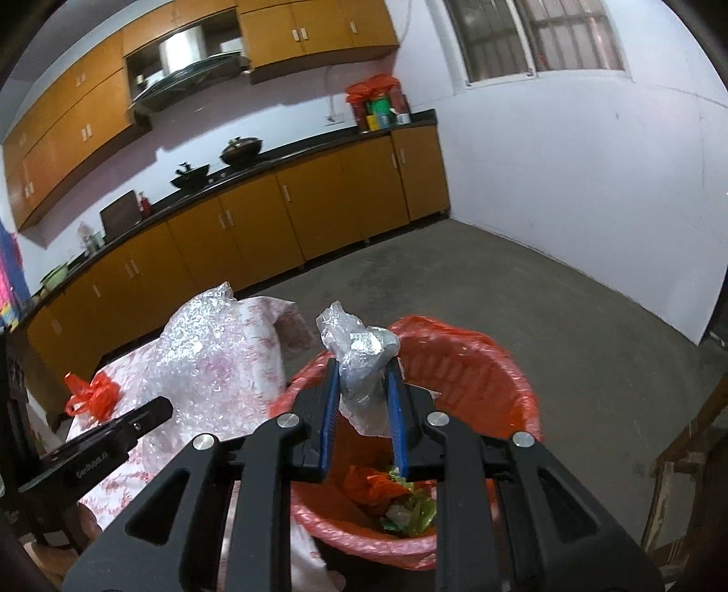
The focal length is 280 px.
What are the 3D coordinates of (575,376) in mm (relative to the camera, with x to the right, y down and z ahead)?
(691, 263, 696)

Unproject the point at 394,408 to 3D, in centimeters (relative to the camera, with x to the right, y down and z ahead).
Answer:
(1.0, 3.7, 8.8)

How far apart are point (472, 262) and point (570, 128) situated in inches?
35.58

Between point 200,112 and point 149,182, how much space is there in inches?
26.79

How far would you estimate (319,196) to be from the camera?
167.1 centimetres

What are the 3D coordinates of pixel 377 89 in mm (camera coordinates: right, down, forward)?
(107, -1594, 1728)

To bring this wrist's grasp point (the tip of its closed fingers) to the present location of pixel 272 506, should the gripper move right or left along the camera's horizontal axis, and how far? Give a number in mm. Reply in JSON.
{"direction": "left", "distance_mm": 21}

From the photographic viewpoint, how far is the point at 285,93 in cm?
172.0

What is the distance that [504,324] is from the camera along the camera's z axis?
3.304 ft

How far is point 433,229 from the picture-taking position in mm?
1968

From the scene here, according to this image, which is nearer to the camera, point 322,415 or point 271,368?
point 322,415

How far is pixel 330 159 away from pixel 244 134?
0.836m

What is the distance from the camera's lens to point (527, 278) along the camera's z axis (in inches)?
47.19

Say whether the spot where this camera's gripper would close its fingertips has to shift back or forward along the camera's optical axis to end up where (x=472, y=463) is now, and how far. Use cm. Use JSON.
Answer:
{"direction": "back", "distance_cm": 7.2}

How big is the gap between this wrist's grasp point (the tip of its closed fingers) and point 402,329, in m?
0.241

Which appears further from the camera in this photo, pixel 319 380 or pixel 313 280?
pixel 313 280

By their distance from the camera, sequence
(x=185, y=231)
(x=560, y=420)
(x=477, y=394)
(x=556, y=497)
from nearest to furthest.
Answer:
(x=556, y=497) → (x=477, y=394) → (x=560, y=420) → (x=185, y=231)

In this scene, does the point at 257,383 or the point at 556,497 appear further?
the point at 257,383

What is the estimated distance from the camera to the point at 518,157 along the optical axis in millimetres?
1210

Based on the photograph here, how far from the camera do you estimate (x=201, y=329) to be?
0.597ft

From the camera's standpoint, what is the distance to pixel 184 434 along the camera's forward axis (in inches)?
6.27

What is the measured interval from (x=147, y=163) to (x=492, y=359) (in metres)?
2.496

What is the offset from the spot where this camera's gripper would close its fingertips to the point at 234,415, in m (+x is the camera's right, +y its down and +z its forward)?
(-0.087, 0.043, 0.032)

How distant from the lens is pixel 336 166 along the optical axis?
1.621 metres

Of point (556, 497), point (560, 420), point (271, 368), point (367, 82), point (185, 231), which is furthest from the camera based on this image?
point (367, 82)

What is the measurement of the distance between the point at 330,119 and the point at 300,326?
76.43 inches

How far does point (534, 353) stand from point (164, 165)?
259.0cm
